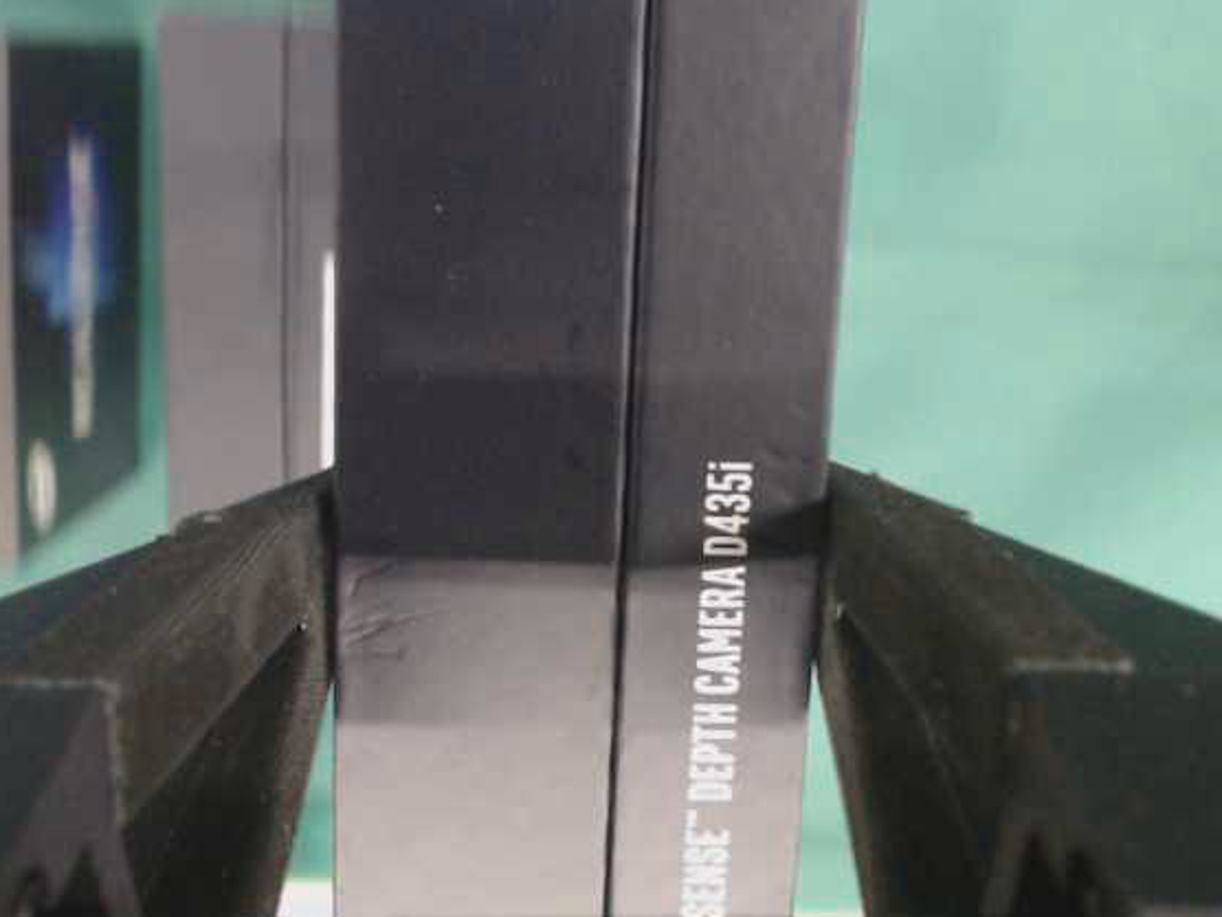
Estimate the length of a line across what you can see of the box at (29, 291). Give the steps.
True size ≈ 13.5 cm
Endpoints: (29, 42), (29, 546)
Size in the image = 546 - 42 = 504 px
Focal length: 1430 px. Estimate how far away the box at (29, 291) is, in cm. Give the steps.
Distance from the camera = focal length * true size / size in the image = 1430 * 13.5 / 504 = 38.3 cm
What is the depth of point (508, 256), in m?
0.13
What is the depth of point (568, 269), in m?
0.13
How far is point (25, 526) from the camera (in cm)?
39.1
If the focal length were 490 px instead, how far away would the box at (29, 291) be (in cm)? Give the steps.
Distance from the camera = focal length * true size / size in the image = 490 * 13.5 / 504 = 13.1 cm
